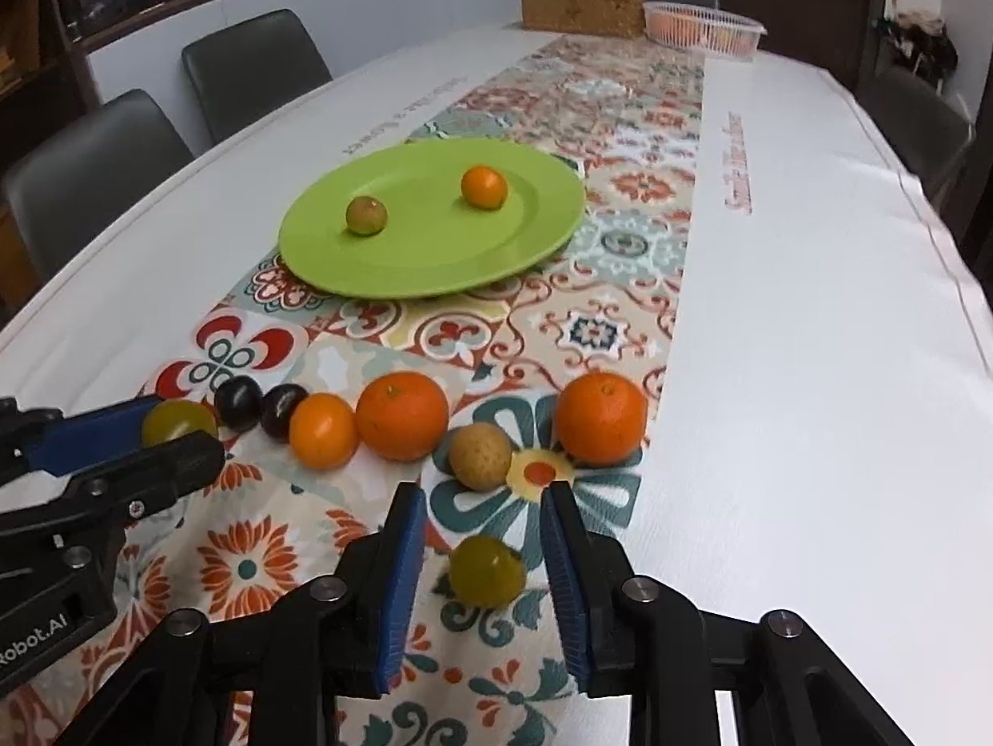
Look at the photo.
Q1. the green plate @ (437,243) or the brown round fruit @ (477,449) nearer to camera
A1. The brown round fruit.

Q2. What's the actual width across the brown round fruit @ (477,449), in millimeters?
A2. 25 millimeters.

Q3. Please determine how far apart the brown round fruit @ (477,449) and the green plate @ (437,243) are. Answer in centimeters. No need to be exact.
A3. 17 centimeters.

